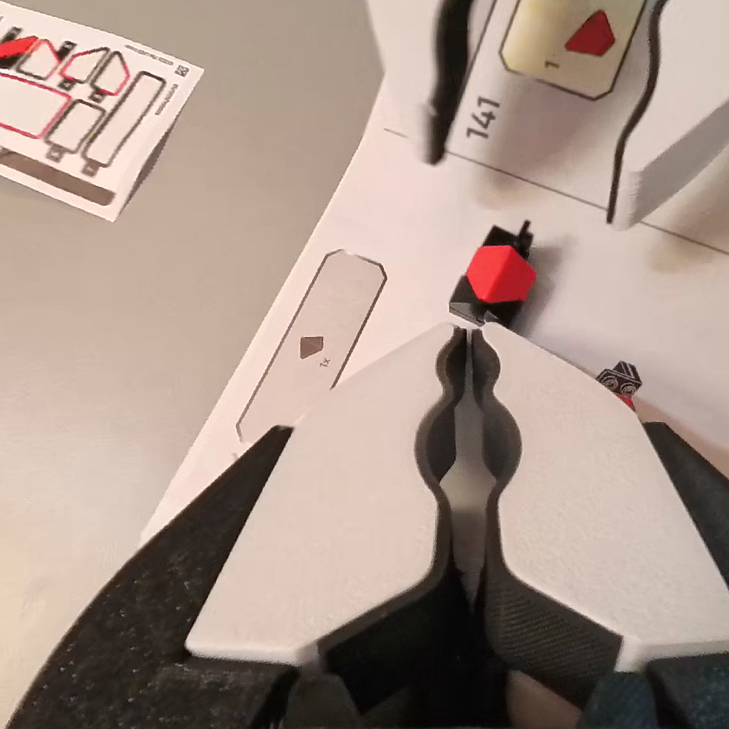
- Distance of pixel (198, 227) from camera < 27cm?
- Yes.
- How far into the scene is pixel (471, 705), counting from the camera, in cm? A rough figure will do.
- Roughly 12cm from the viewpoint.
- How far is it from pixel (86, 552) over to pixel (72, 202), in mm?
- 91mm
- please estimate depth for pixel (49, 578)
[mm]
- I'd estimate 146mm.
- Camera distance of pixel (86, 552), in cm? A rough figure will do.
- The depth is 15cm.
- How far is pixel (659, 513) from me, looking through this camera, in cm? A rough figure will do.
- About 7cm.
